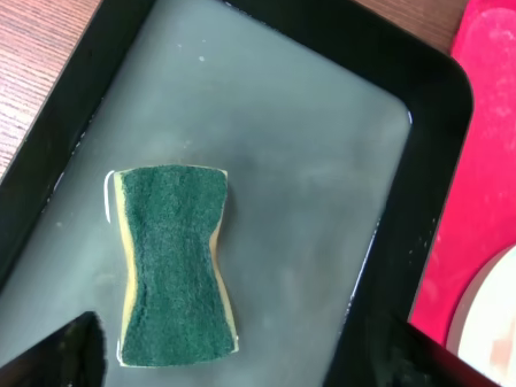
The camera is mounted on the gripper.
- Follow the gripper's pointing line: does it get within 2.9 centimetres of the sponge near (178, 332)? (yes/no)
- No
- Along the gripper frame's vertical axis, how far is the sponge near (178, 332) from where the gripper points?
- 5.1 centimetres down
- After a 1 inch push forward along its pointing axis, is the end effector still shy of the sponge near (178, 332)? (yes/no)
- Yes
